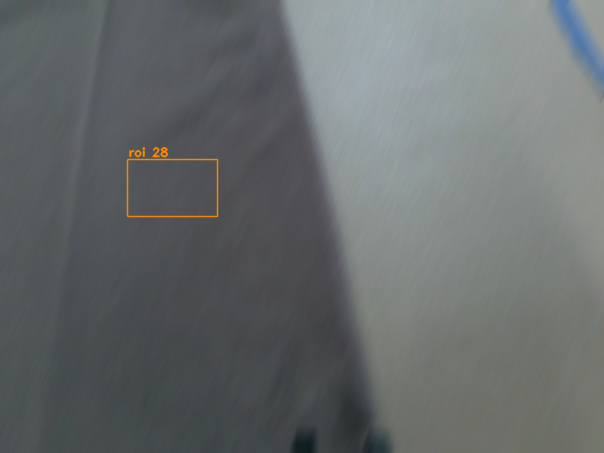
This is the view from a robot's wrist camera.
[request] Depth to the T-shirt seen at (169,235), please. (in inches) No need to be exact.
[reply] 8
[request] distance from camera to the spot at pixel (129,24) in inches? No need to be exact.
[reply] 10
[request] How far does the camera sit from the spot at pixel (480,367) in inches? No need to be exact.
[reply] 7
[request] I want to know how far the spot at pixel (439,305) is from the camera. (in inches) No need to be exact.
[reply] 7
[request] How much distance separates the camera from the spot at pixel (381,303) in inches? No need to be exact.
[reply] 7
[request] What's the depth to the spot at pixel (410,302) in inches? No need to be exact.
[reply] 7
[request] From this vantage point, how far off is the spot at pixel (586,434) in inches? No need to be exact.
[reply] 6
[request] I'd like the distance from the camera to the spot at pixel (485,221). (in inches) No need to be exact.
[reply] 8
